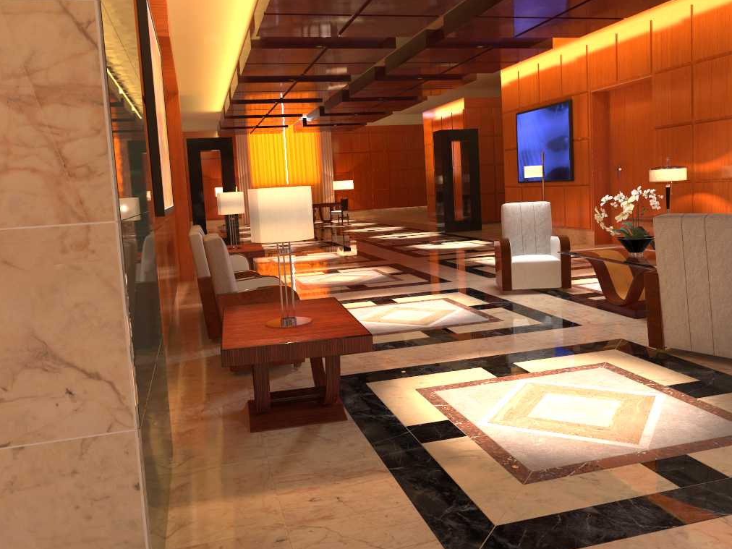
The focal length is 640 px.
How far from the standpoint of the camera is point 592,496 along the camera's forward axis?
2.53m

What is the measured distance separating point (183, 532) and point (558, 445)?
5.55 feet

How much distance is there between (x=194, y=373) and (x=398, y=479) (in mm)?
2257

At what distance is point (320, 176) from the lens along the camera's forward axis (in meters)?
26.3

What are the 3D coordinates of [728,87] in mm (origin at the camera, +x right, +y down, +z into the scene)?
(4603, -2382, 8064)

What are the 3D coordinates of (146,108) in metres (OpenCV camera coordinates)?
(-1.39, -1.06, 4.03)

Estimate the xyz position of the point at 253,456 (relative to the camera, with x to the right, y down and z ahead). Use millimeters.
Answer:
(-537, 866, 3099)

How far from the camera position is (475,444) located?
3087mm

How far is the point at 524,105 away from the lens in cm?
1298

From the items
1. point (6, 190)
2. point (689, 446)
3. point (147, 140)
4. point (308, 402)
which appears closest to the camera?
point (6, 190)

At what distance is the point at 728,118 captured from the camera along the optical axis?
8.14 metres

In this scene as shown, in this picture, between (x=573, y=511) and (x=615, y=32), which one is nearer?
(x=573, y=511)

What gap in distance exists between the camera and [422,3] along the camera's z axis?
717cm

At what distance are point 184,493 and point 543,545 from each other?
1.47 meters

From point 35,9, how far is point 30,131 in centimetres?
32

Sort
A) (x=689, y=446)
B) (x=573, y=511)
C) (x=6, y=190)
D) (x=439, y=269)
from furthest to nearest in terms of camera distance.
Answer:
(x=439, y=269) > (x=689, y=446) > (x=573, y=511) > (x=6, y=190)

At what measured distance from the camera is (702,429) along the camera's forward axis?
3.11m

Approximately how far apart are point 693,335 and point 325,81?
943cm

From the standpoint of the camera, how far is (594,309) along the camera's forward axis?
5924 millimetres

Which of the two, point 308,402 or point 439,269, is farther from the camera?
point 439,269

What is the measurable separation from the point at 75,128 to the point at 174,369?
10.6 feet

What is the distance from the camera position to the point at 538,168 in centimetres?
1078

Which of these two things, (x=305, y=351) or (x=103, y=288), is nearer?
(x=103, y=288)
